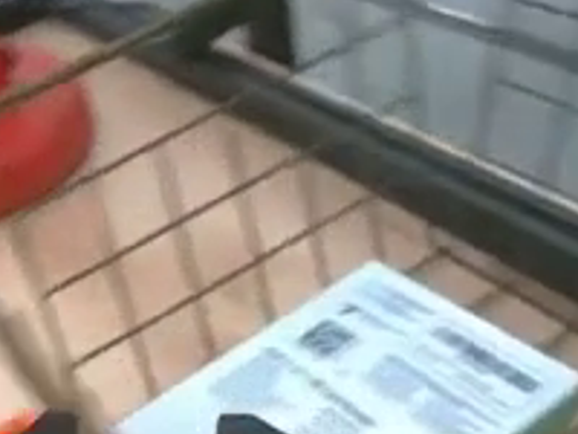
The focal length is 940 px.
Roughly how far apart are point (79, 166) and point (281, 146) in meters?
0.094

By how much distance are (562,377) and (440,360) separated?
0.109 ft

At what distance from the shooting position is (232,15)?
19.74 inches

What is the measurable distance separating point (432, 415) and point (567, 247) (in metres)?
0.092

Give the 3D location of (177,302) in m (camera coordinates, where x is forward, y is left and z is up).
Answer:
(0.362, 0.043, -0.033)

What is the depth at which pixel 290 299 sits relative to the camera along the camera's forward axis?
0.359m

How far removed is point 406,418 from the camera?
0.283 metres

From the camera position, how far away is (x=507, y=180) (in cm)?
37.7

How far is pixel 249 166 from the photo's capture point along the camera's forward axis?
432mm

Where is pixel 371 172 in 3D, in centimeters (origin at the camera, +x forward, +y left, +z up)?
(40.9, -3.1, 1.8)

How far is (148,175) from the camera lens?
43.3cm

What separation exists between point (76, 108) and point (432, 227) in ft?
0.577

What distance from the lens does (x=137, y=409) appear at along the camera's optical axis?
1.040 feet

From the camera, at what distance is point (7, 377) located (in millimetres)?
335

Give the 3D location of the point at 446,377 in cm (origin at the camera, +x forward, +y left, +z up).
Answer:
(29.5, -4.5, -4.8)

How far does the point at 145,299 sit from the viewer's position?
364 mm
